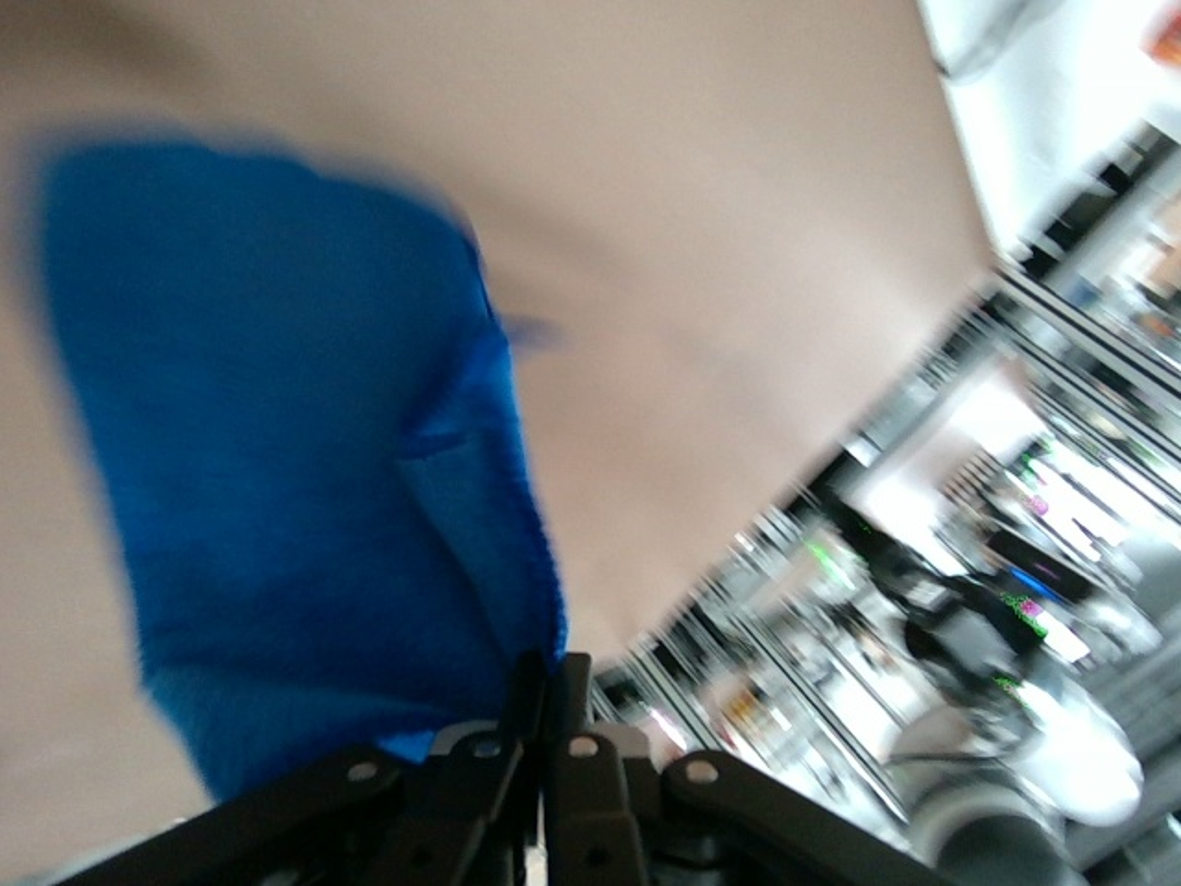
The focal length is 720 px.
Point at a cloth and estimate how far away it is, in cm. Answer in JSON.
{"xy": [285, 349], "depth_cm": 19.4}
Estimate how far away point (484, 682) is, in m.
0.162
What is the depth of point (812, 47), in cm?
60.1
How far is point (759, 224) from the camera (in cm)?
74.6
